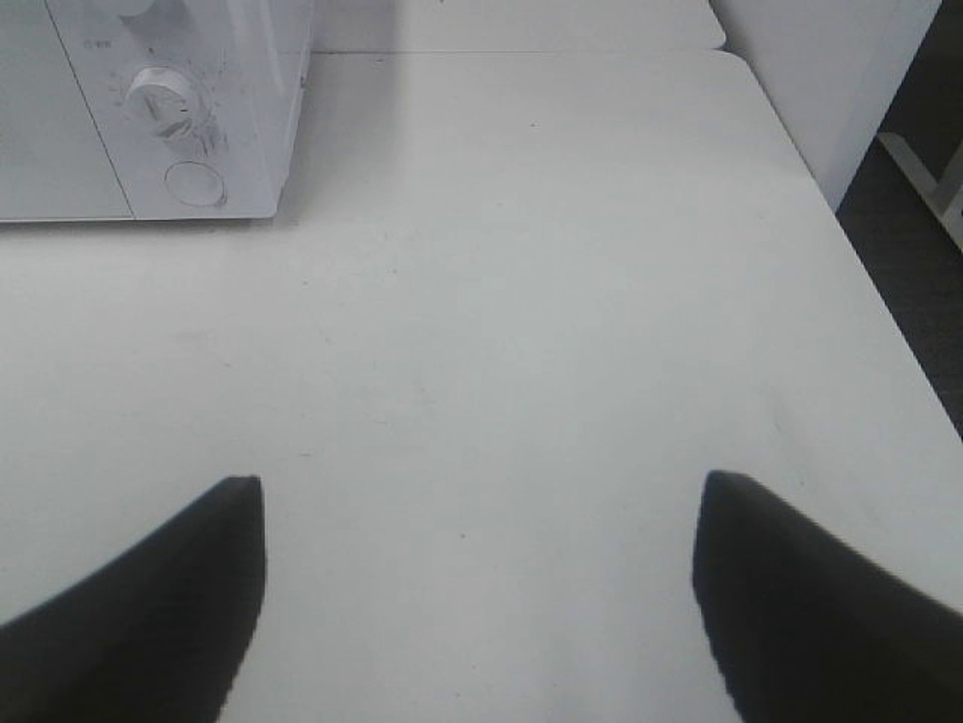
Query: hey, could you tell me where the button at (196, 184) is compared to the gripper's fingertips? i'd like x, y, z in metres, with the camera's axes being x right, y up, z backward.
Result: (-0.183, 0.126, -0.366)
